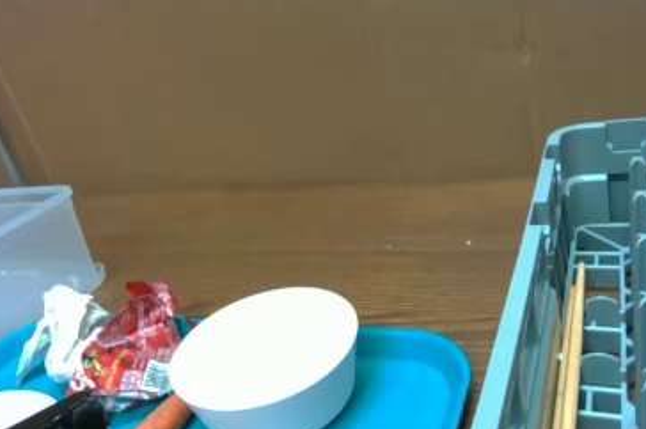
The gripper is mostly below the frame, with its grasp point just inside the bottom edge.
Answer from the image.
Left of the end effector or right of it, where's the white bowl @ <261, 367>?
Left.

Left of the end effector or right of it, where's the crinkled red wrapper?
Left.

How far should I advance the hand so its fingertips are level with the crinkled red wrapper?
10.4 in.

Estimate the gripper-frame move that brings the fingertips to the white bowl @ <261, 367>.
Left 3.2 in, down 7.3 in, forward 9.5 in.

